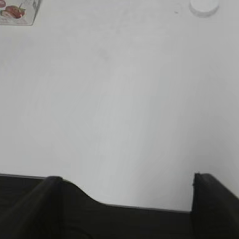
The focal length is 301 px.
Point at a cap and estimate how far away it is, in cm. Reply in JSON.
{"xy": [204, 7], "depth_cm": 41.0}
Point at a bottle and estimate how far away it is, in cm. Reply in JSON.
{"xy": [12, 12], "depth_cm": 40.5}
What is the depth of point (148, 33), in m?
0.410
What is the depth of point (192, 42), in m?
0.398
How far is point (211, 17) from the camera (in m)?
0.408
